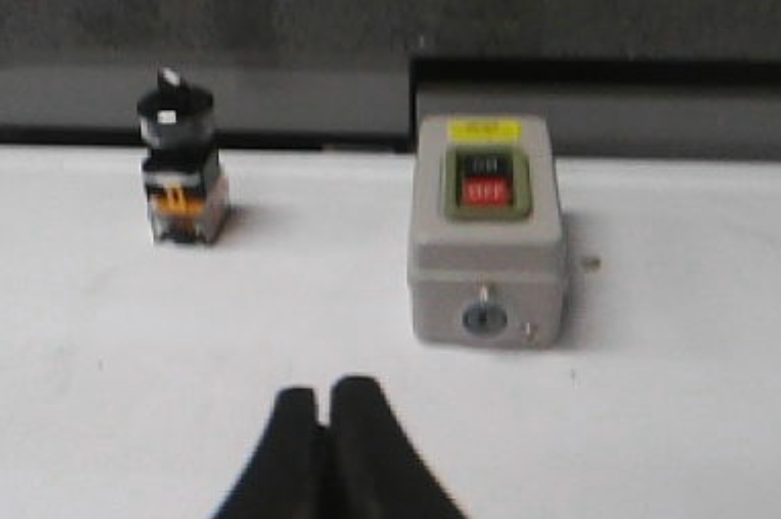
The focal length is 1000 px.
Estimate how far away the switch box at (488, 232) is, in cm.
36.4
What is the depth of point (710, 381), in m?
0.37
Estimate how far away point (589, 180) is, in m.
0.49
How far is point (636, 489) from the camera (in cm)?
32.7
